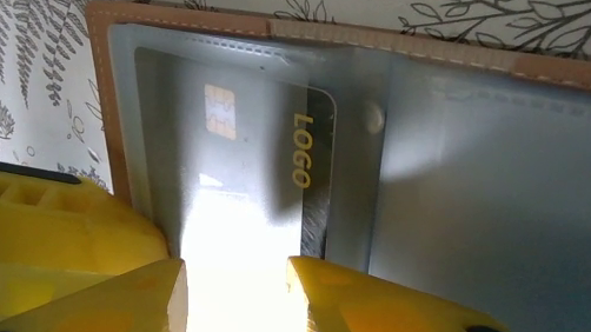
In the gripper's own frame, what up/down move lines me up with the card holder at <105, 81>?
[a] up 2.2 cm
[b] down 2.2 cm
[a] up 2.2 cm

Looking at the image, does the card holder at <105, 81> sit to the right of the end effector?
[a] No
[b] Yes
[a] No

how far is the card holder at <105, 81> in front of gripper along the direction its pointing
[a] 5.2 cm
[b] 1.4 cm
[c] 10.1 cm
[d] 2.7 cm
[a] 5.2 cm

